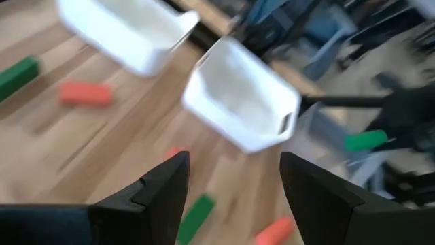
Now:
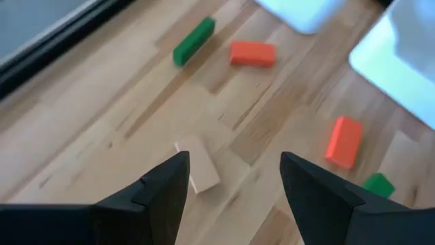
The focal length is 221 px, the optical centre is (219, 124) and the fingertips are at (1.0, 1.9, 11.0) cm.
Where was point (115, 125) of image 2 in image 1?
out of view
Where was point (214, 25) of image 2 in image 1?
[39, 66]
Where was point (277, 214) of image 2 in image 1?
out of view
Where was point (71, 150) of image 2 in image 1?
out of view
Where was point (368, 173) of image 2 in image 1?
[197, 195]
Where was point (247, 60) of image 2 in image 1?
[79, 101]
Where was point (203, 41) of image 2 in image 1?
[25, 81]
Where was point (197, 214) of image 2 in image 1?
out of view
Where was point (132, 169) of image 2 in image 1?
out of view
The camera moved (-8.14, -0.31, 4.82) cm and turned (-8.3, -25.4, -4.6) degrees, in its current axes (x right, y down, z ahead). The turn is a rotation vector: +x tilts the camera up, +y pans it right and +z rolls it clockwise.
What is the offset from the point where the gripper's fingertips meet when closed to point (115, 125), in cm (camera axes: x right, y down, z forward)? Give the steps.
In image 1: out of view, so can't triangulate
Depth ≈ 26.2 cm
Right of the camera = (x - centre x) · depth / focal length = (115 - 219) · 26.2 / 221 = -12.3 cm
Down from the camera = (y - centre y) · depth / focal length = (125 - 124) · 26.2 / 221 = 0.1 cm
From the fingertips = (right, down, depth) - fingertips = (-12.3, 0.1, 26.2) - (1.0, 1.9, 11.0) = (-13.3, -1.8, 15.2) cm
Between the fingers? no
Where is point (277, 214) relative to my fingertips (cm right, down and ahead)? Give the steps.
In image 1: out of view, so can't triangulate
Depth ≈ 25.2 cm
Right of the camera ≈ 6.7 cm
Down from the camera ≈ 10.4 cm
From the fingertips = (right, down, depth) - fingertips = (6.7, 10.4, 25.2) - (1.0, 1.9, 11.0) = (5.7, 8.5, 14.2) cm
Between the fingers? no
